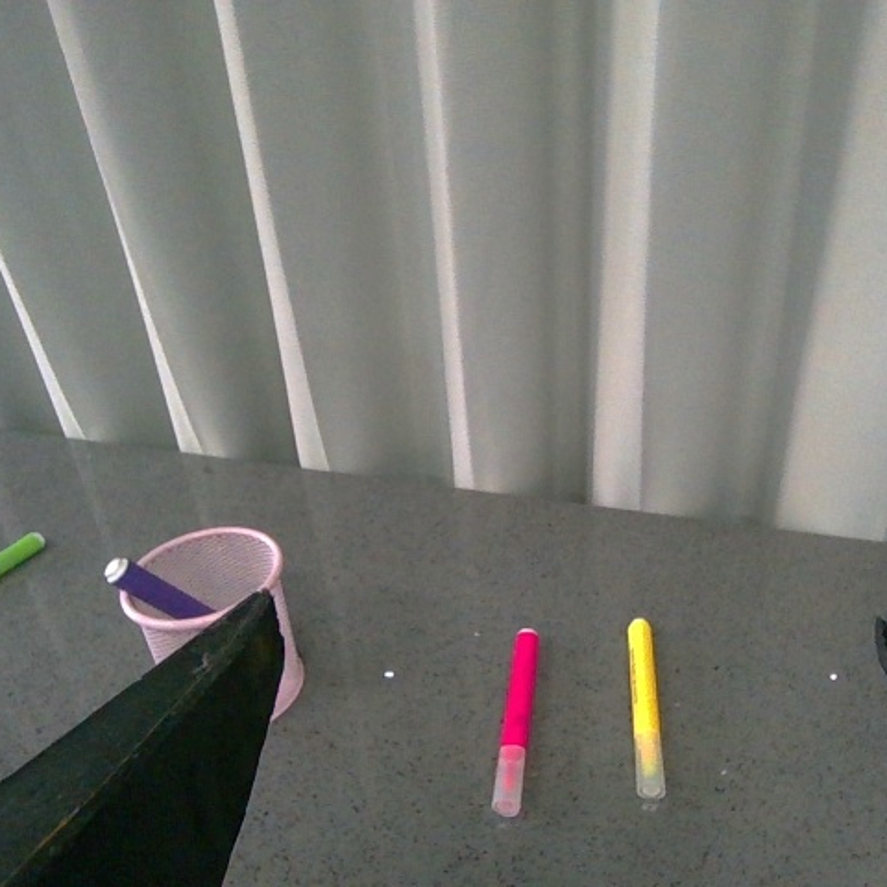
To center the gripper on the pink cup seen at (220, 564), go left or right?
Left

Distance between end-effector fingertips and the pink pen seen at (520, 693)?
About 379 millimeters

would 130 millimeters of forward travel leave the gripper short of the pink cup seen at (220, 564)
Yes

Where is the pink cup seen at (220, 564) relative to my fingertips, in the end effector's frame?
Left: 199 millimeters, down: 235 millimeters, forward: 304 millimeters

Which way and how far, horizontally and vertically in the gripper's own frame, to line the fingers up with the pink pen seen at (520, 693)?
Left: 3 millimeters, down: 289 millimeters

